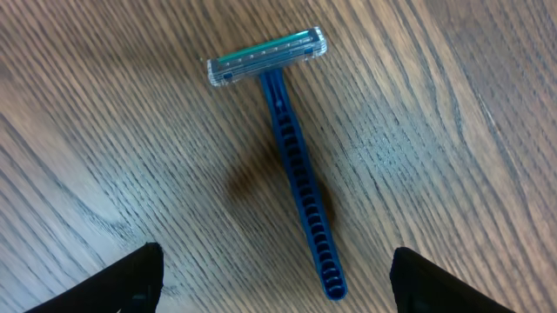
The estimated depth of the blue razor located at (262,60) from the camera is 4.3 inches.
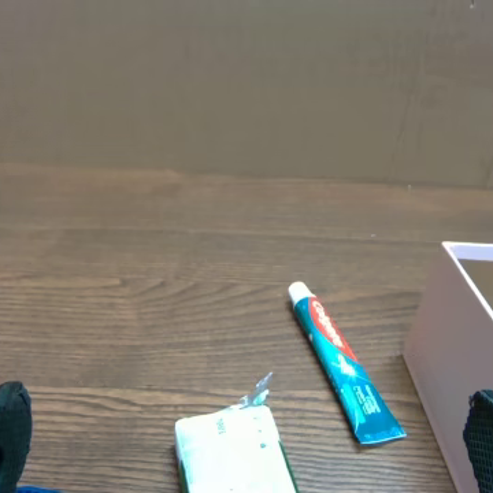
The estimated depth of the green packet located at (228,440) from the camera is 9.4 inches.
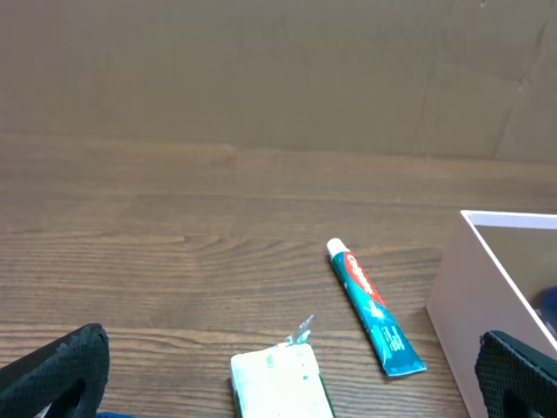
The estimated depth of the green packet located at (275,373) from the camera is 9.4 inches.
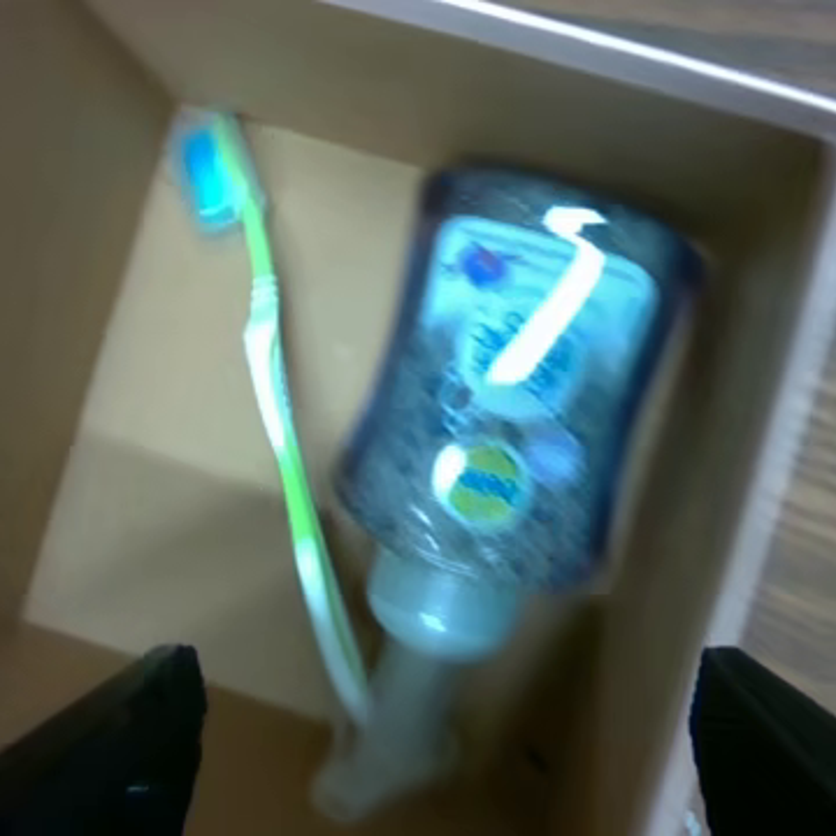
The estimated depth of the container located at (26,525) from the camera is 9.5 inches.
